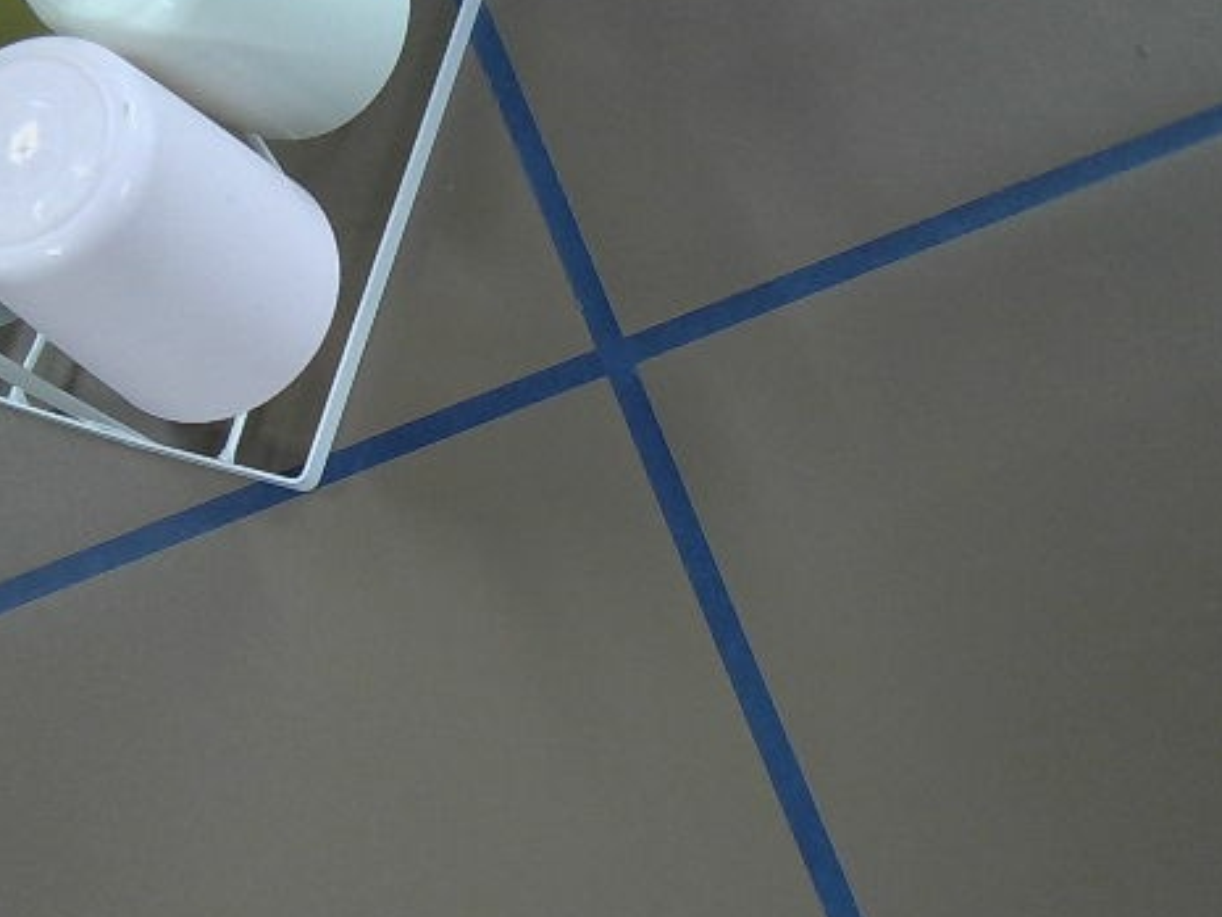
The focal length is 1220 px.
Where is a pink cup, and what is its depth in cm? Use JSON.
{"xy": [85, 193], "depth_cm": 25.8}
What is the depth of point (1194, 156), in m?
0.408
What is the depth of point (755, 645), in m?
0.391
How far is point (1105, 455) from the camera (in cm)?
39.3
